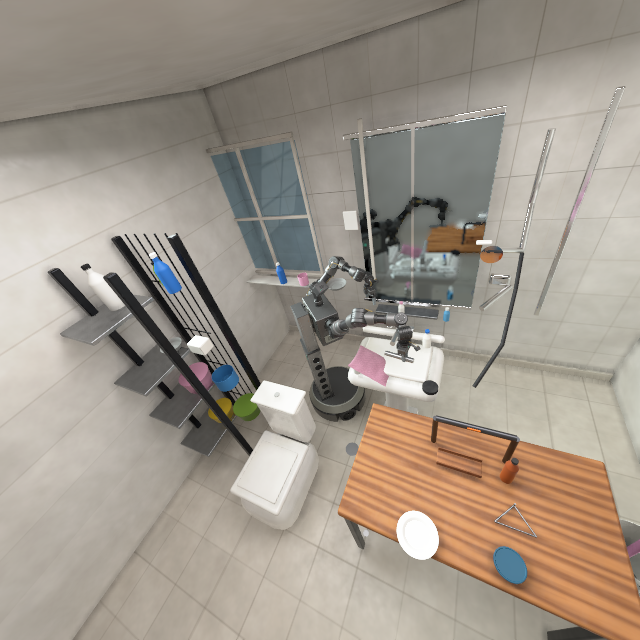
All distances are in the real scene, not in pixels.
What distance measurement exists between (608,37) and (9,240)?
3150 mm

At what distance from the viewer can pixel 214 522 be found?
2.29 meters

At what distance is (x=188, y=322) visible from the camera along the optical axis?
8.014ft

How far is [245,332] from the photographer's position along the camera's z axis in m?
3.13

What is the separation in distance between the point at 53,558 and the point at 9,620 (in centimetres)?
29.3

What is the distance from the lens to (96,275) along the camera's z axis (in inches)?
63.24

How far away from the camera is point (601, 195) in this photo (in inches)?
68.32

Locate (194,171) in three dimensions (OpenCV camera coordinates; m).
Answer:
(-1.046, -1.238, 2.318)

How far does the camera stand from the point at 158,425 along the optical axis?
2303 mm

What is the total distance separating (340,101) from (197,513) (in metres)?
3.43

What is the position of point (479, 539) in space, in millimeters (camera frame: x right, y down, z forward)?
(733, 1008, 1277)

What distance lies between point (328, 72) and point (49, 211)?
1.93 metres

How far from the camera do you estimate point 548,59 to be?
1.47 metres

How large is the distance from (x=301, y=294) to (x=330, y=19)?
251.5 centimetres

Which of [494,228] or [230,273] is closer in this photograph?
[494,228]

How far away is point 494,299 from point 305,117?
196.4 centimetres

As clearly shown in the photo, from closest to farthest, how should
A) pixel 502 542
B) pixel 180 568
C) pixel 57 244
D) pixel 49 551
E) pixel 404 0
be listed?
pixel 404 0, pixel 502 542, pixel 57 244, pixel 49 551, pixel 180 568

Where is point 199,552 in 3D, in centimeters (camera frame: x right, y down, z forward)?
(-93.1, 179.7, 214.9)

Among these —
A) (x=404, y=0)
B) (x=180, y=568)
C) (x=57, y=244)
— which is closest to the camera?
(x=404, y=0)

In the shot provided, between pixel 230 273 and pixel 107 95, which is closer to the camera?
pixel 107 95

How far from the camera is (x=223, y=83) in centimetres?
220.2

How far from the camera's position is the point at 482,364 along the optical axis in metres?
2.89

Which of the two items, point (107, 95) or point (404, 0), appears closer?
point (404, 0)
